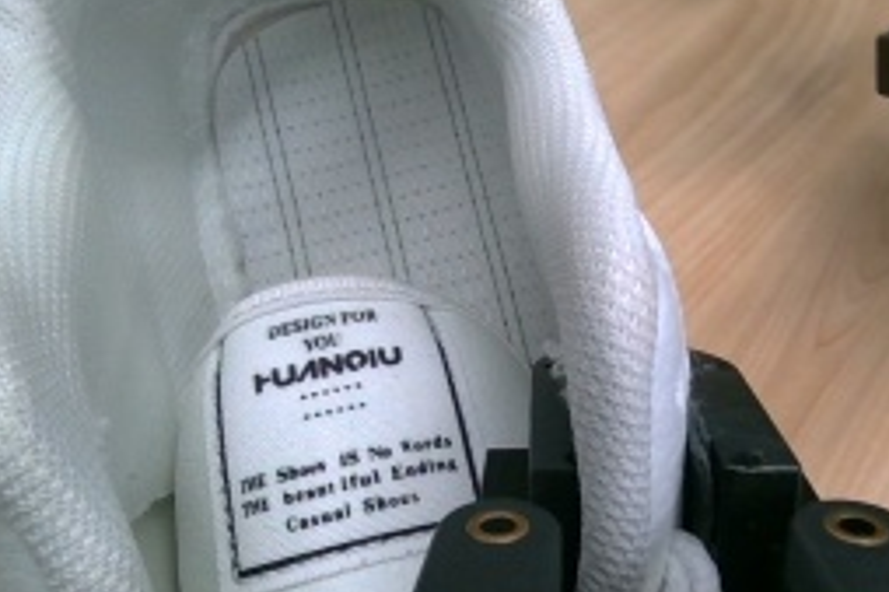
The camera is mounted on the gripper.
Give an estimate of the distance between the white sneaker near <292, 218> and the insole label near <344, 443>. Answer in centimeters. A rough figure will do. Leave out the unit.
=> 7
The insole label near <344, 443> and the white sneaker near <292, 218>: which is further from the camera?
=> white sneaker
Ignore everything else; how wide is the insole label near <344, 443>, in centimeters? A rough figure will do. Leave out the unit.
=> 4
